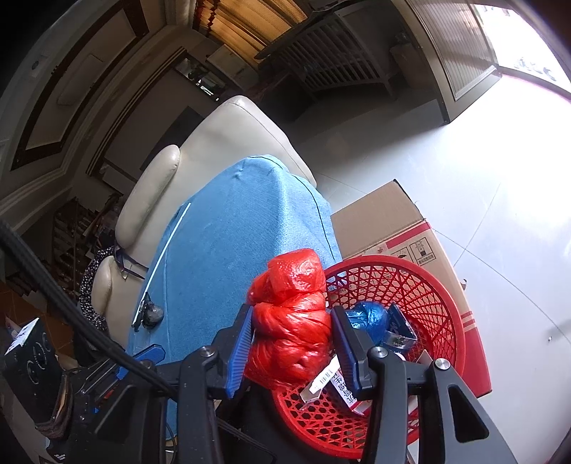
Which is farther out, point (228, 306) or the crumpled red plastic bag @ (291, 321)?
Point (228, 306).
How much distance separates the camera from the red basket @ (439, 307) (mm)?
Around 193 millimetres.
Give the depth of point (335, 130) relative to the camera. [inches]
Around 64 inches.
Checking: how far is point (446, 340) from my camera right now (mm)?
Around 183 millimetres.
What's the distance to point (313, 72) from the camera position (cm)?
Around 169 centimetres.
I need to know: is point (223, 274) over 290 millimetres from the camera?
Yes.
